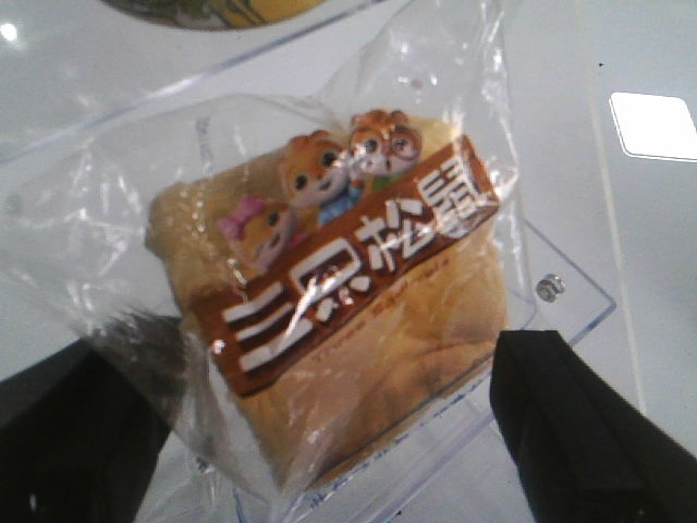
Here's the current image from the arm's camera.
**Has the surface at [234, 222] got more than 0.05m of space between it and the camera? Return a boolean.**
true

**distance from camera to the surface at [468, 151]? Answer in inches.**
Somewhere near 4.3in.

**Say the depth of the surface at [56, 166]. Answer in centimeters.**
Its depth is about 32.2cm.

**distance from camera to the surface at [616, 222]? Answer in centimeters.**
About 33.9cm.

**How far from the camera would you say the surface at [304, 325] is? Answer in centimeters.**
Approximately 9.6cm.

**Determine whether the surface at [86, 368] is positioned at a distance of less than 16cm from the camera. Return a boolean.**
true

